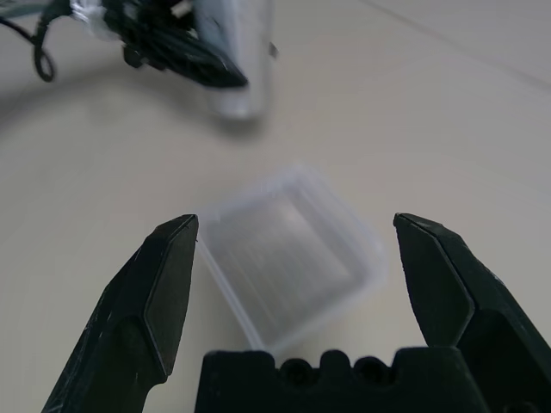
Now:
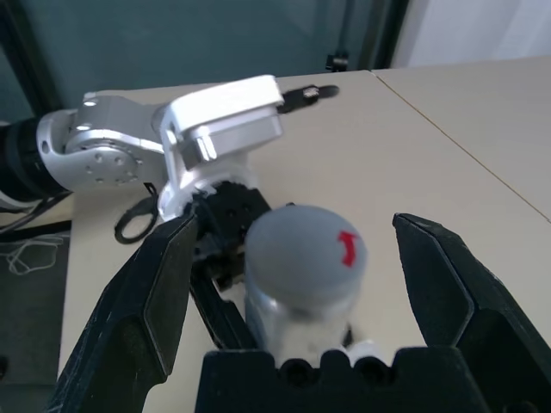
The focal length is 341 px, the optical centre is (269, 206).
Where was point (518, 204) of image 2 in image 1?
[442, 44]
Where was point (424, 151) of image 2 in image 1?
[346, 19]
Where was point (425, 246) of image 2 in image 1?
on the gripper
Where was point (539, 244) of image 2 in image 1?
[464, 71]
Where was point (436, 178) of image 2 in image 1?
[361, 38]
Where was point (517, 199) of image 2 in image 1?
[441, 40]
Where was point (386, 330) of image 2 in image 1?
[327, 163]
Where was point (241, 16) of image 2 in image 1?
out of view
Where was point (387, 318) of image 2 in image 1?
[327, 155]
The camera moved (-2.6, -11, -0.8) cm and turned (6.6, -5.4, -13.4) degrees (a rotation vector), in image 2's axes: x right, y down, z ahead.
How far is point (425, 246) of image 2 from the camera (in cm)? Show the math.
Same point in image 1: it moves with the camera, so can't triangulate
Depth ≈ 10.0 cm
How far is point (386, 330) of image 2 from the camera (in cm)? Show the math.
Same point in image 1: (327, 163)
Lens distortion: small
Without the rotation = (327, 163) rotated by (-6.6, 5.4, 13.4) degrees = (364, 220)
Disparity in y = 220 - 330 = -110 px
Pixels from centre = 220 - 206 = 14 px
Depth = (focal length * move down - pixels from centre * move ahead) / disparity = (341 * (-11) - 14 * (-0.8)) / (-110) = (-3751 - (-11.2)) / (-110) = -3739.8 / (-110) = 34.0 cm
